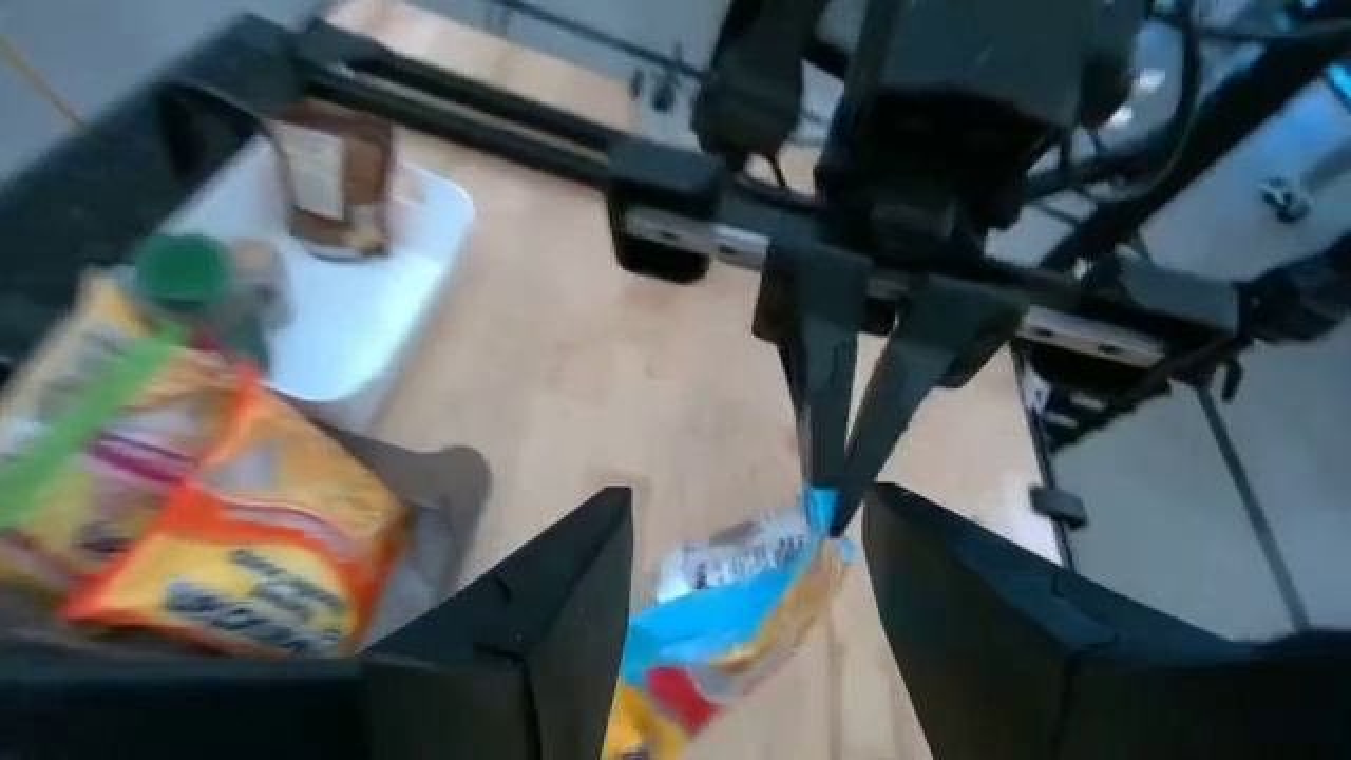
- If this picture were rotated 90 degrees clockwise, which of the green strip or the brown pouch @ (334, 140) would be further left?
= the green strip
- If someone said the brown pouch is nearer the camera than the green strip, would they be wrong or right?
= wrong
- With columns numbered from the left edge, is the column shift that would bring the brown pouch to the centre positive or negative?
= positive
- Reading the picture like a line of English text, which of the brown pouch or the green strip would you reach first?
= the green strip
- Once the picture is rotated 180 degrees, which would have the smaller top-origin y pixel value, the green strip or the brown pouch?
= the green strip
